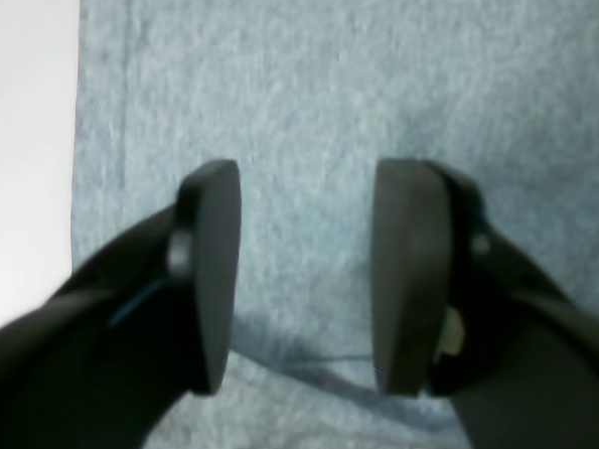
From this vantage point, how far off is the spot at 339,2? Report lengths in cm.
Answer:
22.9 centimetres
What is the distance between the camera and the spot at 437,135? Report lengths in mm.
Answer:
235 millimetres
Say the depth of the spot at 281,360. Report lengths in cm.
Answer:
22.8 centimetres
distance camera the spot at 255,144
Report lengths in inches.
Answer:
9.0 inches
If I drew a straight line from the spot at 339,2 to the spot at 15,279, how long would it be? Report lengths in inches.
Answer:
6.8 inches
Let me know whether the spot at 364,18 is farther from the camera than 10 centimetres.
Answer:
yes
